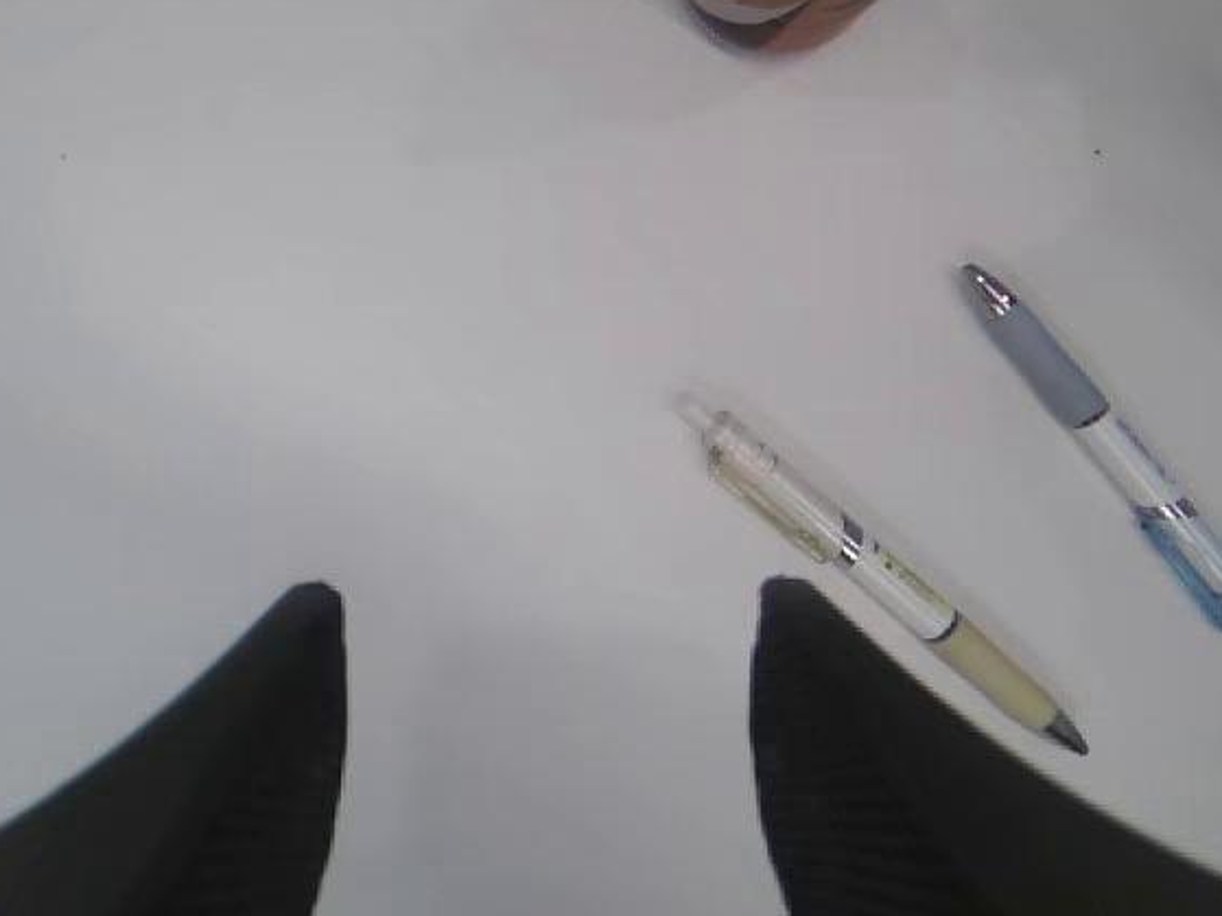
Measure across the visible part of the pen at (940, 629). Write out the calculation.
True size ≈ 14.6 cm
Endpoints: (678, 408), (1086, 752)
Apparent size = √((1086 − 678)² + (752 − 408)²) = 534 px
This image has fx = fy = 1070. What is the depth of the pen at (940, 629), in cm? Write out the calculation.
Distance from the camera = focal length × true size / apparent size = 1070 × 14.6 / 534 = 29.3 cm
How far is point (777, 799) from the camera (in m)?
0.11
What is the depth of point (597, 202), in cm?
29.4
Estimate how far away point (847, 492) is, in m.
0.30
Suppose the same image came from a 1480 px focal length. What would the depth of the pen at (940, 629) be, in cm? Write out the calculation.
Distance from the camera = focal length × true size / apparent size = 1480 × 14.6 / 534 = 40.5 cm
